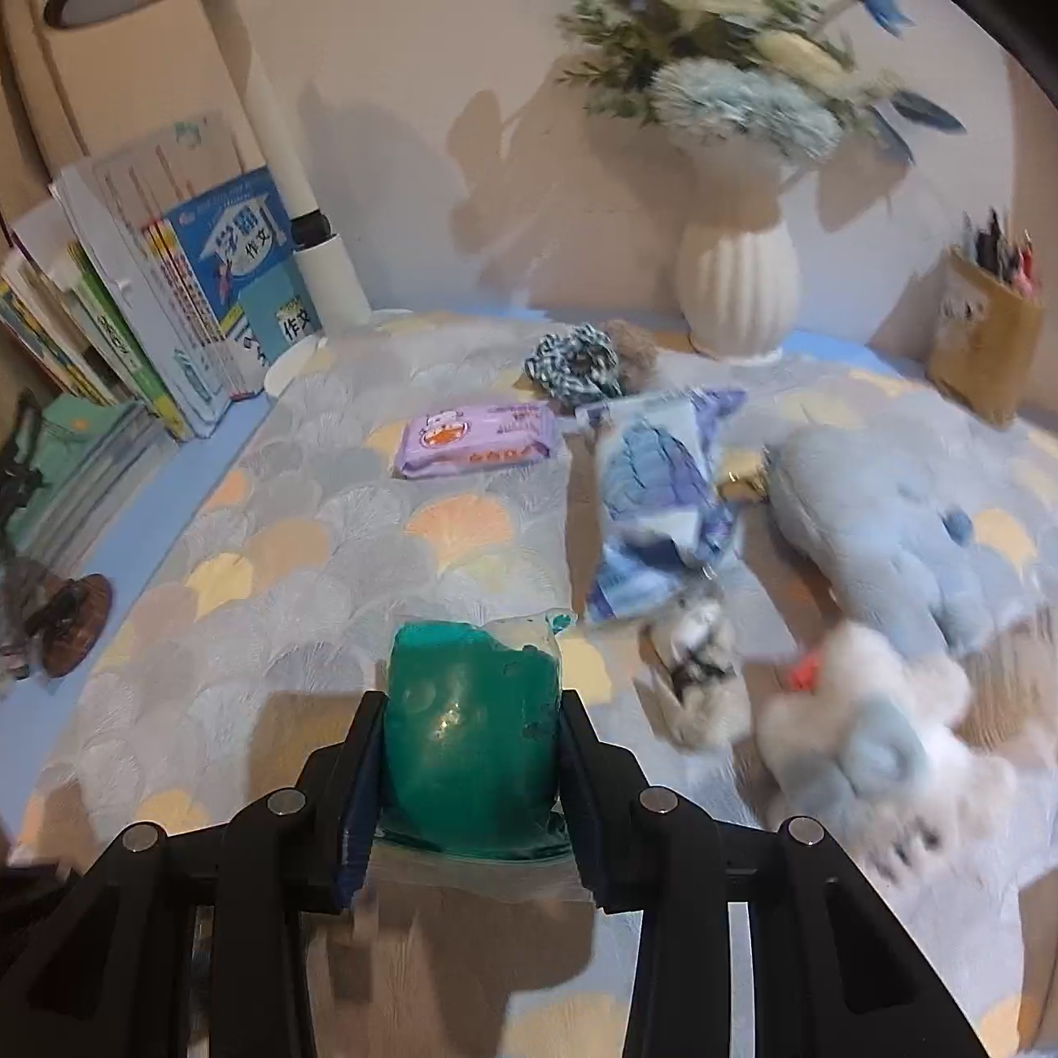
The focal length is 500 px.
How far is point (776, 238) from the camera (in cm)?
21.1
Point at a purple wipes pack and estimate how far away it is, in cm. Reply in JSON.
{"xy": [479, 436], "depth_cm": 26.0}
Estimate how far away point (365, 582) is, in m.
0.242
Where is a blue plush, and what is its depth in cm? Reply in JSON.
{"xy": [883, 521], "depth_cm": 14.0}
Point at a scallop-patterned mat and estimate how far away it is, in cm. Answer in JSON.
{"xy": [329, 521], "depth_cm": 27.5}
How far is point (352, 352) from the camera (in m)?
0.363
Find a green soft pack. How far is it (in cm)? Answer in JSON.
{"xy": [473, 724], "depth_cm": 9.1}
